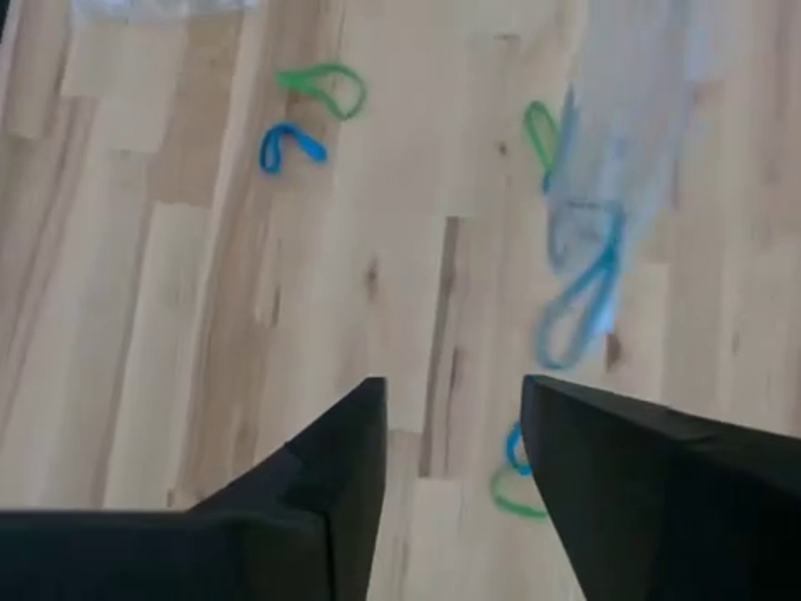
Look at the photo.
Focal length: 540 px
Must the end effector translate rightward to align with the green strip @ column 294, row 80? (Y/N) N
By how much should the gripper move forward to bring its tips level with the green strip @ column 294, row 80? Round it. 14 in
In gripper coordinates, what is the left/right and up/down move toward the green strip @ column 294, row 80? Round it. left by 4 in; up by 3 in
